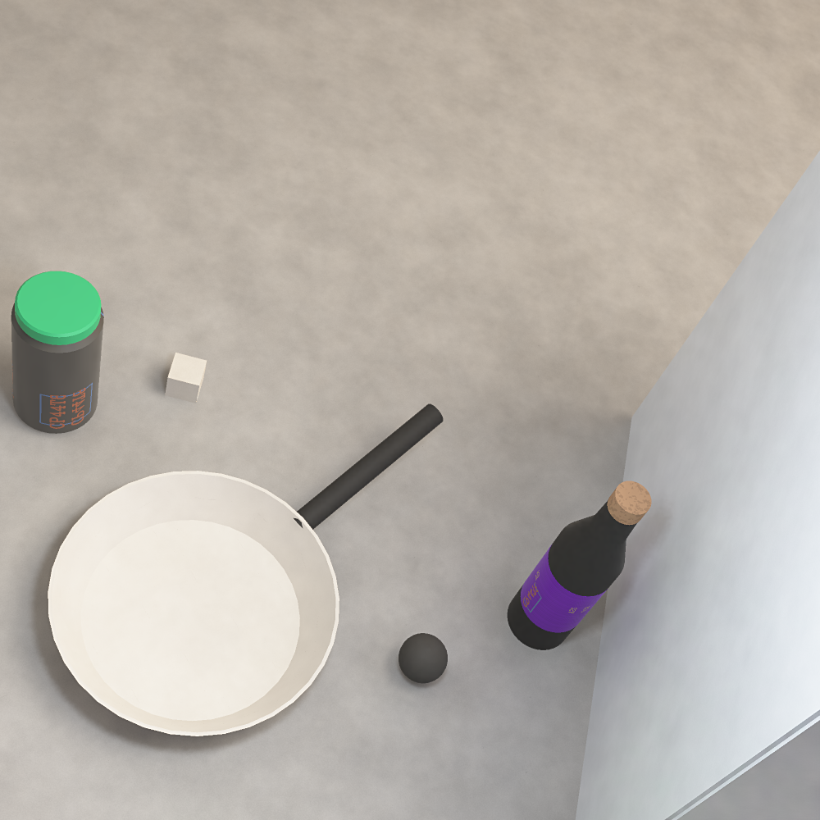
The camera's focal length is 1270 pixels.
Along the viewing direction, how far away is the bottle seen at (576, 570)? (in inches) The distance between the lens and the bottle seen at (576, 570) is 41.1 inches.
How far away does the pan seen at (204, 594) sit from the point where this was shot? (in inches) By my estimate, the pan seen at (204, 594) is 43.5 inches from the camera.
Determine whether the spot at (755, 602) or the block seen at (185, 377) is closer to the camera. Comparing how far the spot at (755, 602) and the block seen at (185, 377) are from the camera, the nearer is the spot at (755, 602).
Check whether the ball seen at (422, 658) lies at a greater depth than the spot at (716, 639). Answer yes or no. Yes
